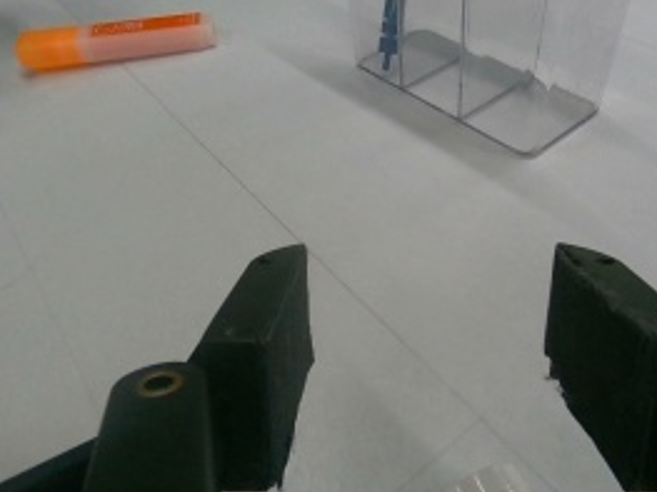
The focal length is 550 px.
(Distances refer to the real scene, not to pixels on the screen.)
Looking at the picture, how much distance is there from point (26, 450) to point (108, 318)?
0.051 meters

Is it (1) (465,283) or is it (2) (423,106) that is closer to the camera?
(1) (465,283)

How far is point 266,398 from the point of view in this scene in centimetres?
7.4

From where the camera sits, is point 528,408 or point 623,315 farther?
point 528,408

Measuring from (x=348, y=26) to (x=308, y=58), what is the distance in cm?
4.5

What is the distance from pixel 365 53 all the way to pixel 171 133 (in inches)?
4.43

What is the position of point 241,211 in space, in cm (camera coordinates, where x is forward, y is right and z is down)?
(24.2, -3.7, -1.5)

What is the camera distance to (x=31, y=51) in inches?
13.37

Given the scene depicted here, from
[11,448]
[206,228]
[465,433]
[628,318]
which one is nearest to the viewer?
[628,318]

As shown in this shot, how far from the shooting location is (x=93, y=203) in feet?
0.847

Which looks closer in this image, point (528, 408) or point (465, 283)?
point (528, 408)

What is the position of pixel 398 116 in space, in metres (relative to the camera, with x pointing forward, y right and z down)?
(0.275, 0.036, -0.066)

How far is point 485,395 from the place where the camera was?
166 mm

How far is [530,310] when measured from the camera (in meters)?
0.185

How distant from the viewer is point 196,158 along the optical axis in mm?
273

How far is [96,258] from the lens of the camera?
23.3 centimetres

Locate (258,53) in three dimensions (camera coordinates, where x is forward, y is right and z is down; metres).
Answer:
(0.338, -0.041, -0.117)

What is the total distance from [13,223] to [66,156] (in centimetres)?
4.8

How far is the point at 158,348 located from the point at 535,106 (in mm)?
177

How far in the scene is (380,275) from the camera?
0.675ft

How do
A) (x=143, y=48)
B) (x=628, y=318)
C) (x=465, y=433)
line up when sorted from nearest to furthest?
(x=628, y=318) → (x=465, y=433) → (x=143, y=48)

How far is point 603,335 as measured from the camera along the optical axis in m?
0.079

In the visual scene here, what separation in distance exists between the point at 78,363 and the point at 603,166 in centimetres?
22.5
